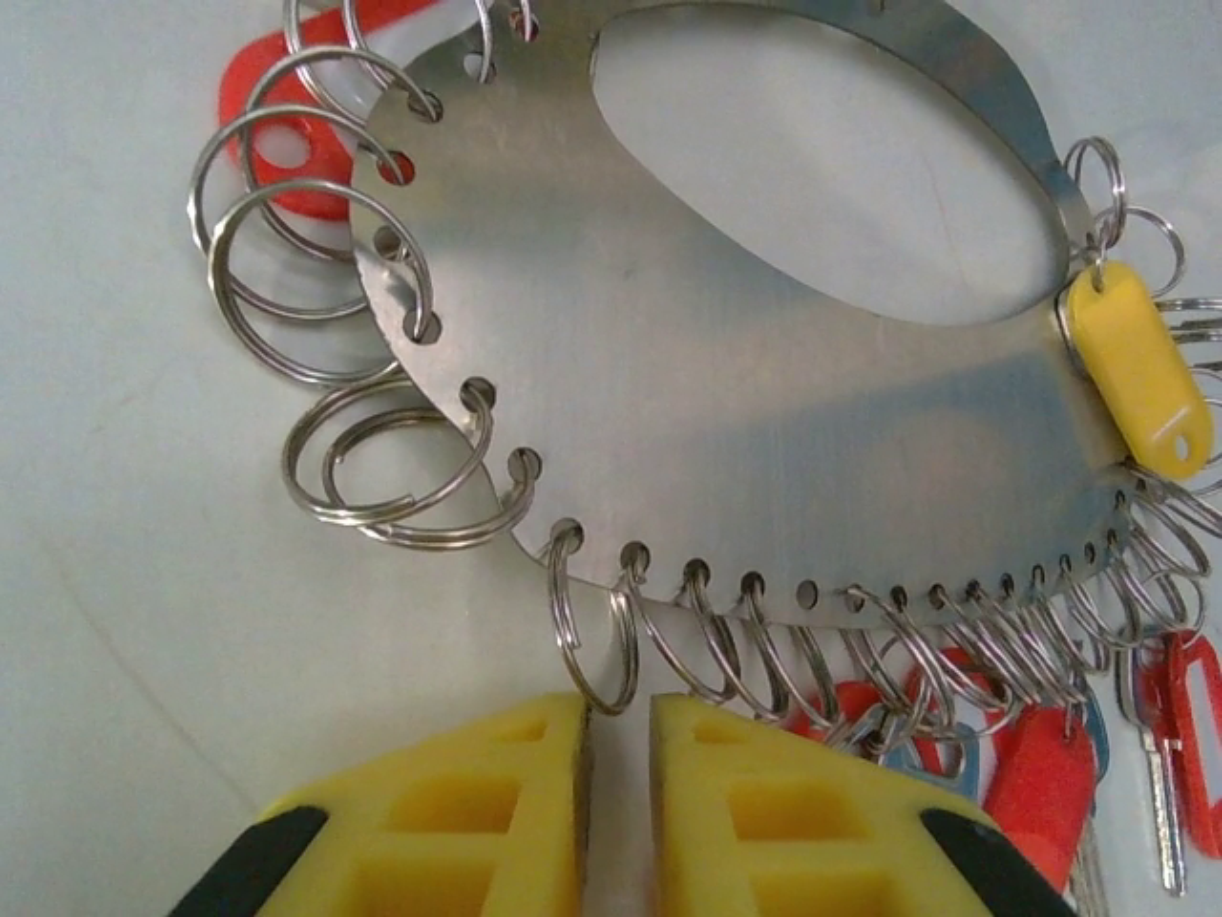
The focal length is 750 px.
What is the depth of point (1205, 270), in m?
0.194
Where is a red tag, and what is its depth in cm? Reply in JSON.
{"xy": [1041, 791], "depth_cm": 12.5}
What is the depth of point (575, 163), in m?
0.103
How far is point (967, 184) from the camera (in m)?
0.151
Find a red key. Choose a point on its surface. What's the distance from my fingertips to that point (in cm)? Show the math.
Where the fingertips would meet: at (618, 727), depth ≈ 9.4 cm
Red key: at (1194, 673), depth ≈ 16.1 cm
Forward = object depth - fingertip depth = 16.1 - 9.4 = 6.7 cm
Right of the fingertips ≈ 12.6 cm
Down from the fingertips ≈ 1.3 cm
Straight-line distance = √(forward² + right² + down²) = √(6.7² + 12.6² + 1.3²) = 14.3 cm
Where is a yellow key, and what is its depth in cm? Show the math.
Pixel: (1148, 386)
Edge pixels: (1087, 272), (1192, 473)
Apparent size = √((1192 - 1087)² + (473 - 272)²) = 227 px
Physical size ≈ 4.8 cm
Distance from the camera = focal length × physical size / apparent size = 750 × 4.8 / 227 = 15.9 cm
